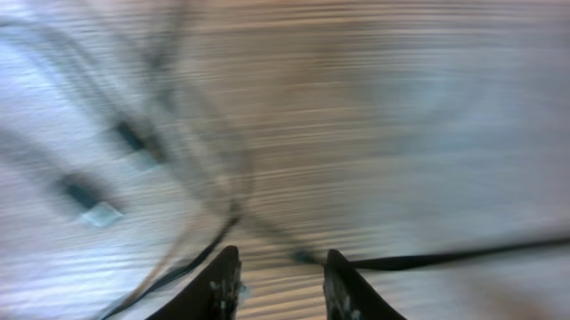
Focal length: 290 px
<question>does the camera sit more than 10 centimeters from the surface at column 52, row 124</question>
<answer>Yes.</answer>
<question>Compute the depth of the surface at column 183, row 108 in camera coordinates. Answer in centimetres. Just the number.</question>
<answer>15.7</answer>
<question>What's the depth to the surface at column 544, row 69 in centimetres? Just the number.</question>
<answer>19.2</answer>
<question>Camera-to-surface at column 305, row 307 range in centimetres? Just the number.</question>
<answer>20.3</answer>
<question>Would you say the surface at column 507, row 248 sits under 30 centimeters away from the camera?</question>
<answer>Yes.</answer>
